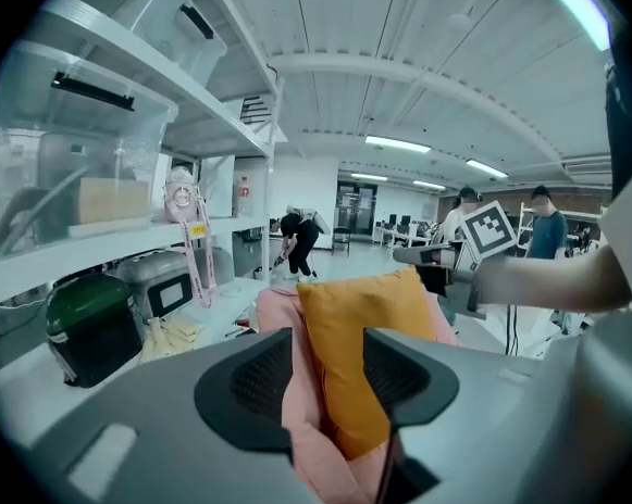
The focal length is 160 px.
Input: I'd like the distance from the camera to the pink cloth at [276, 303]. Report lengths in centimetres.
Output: Somewhere near 40.6 cm.
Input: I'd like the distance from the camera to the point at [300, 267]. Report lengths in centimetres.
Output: Somewhere near 257.7 cm.
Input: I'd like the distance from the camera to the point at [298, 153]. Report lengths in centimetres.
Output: Somewhere near 423.3 cm.
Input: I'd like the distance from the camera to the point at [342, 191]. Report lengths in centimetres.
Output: Somewhere near 484.1 cm.
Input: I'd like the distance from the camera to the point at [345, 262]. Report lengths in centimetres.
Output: Somewhere near 378.8 cm.
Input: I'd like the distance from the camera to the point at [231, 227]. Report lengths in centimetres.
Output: Somewhere near 65.5 cm.
